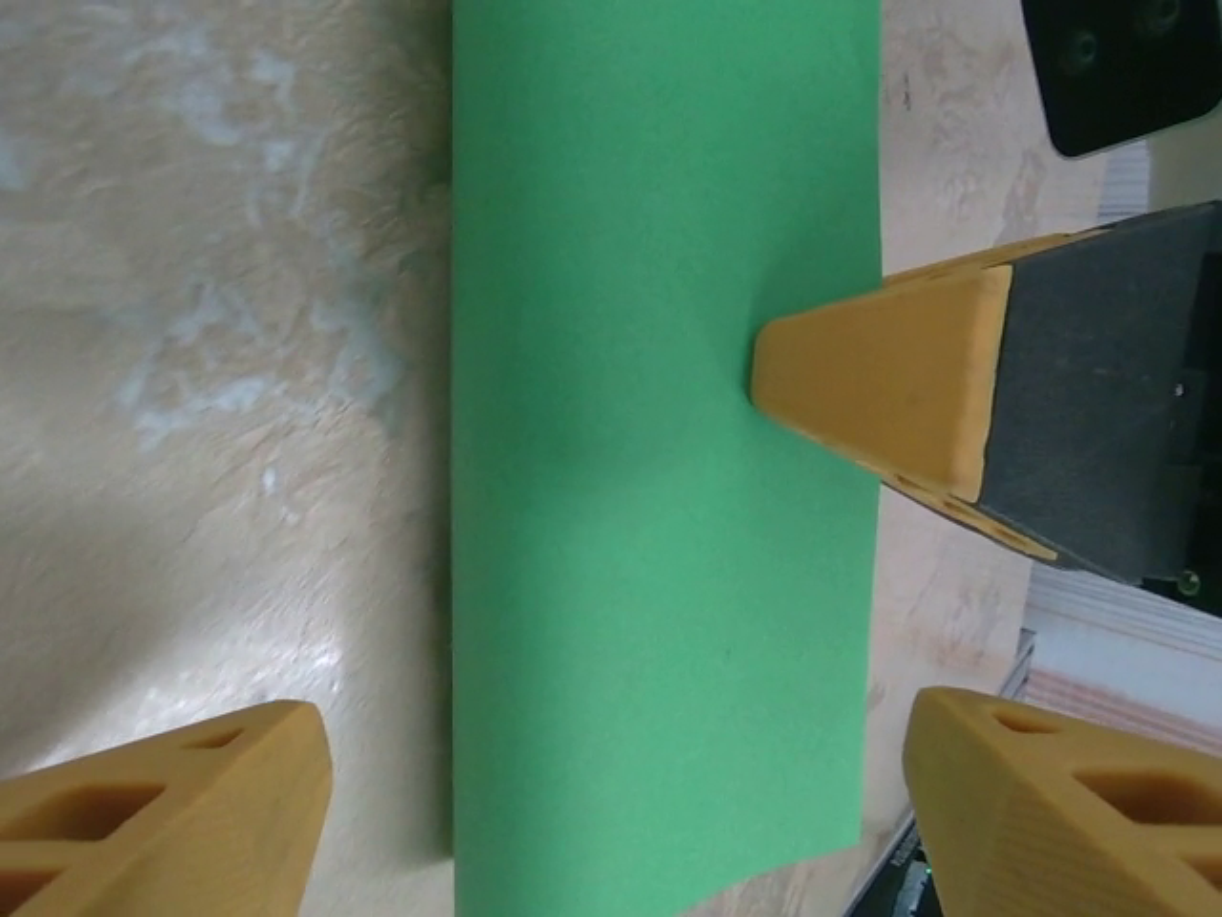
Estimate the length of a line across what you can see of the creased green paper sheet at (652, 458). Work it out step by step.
Real span ≈ 7.1 cm
Edge pixels: (453, 458), (837, 458)
Span in the image = 837 - 453 = 384 px
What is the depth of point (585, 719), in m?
0.123
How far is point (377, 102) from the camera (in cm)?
11.0
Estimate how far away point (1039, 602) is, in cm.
64.7
